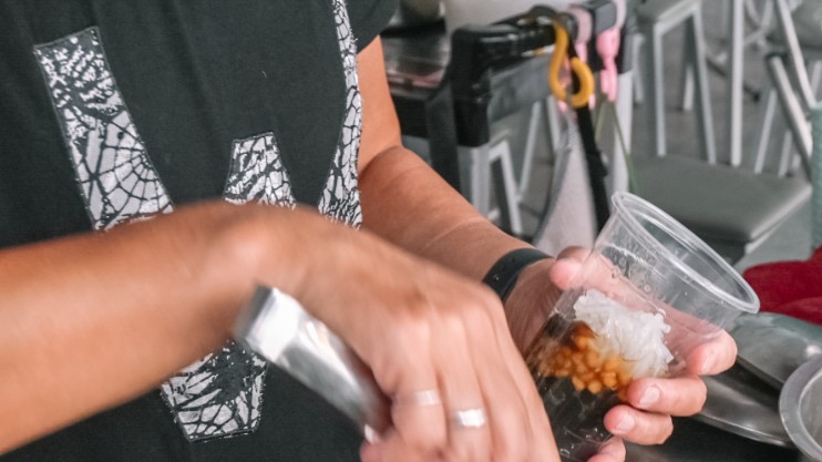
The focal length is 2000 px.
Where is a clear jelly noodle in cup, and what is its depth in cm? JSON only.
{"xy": [628, 319], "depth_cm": 98.9}
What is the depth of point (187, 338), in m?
0.816
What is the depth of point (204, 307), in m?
0.806
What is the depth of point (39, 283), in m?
0.783
